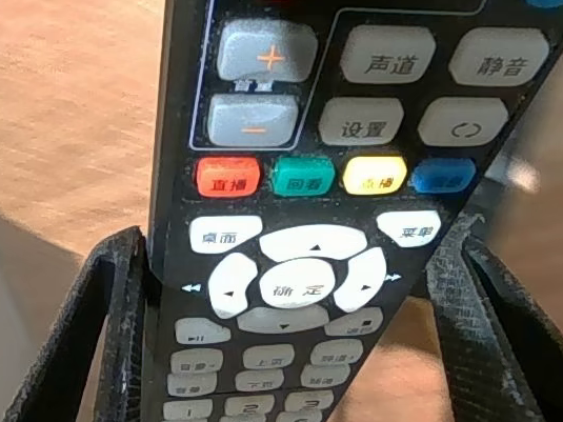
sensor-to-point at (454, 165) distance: 0.097 m
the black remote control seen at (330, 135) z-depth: 0.089 m
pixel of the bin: no bin in view
